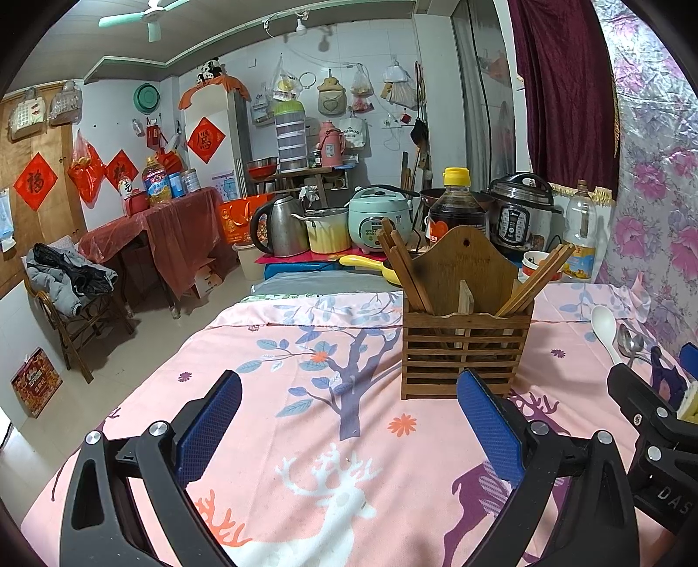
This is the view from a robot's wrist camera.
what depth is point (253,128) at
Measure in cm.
~202.7 centimetres
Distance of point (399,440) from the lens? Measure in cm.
~25.2 centimetres
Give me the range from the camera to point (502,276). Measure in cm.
~28.6 centimetres
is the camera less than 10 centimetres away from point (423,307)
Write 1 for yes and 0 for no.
0
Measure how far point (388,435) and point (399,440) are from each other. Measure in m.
~0.014 metres
